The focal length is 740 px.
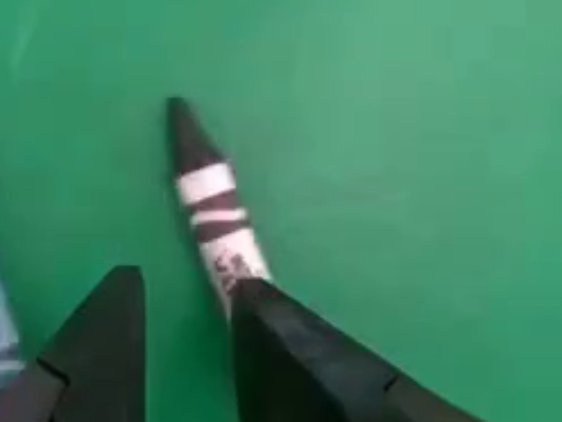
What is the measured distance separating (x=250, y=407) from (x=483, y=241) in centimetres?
5.1

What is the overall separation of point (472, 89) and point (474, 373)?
0.157 ft

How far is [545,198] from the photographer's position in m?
0.136

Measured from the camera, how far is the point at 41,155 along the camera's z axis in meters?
0.119

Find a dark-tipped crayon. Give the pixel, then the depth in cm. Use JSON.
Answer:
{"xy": [209, 203], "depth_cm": 11.8}

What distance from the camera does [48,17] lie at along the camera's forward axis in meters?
0.121

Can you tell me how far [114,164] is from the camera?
12.2 cm

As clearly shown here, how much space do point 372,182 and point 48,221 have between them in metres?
0.055

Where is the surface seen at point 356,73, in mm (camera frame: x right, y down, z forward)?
(12, -24, 131)

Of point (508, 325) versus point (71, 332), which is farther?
point (508, 325)

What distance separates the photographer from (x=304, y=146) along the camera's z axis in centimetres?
12.8

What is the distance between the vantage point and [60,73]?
0.121 m

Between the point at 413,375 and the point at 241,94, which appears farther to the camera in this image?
the point at 241,94

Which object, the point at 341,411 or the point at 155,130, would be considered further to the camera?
the point at 155,130

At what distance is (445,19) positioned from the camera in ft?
0.439

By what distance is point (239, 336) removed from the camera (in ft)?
0.356

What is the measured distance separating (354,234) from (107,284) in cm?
4.8

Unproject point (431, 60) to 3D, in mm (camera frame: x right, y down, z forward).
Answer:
(25, -26, 134)
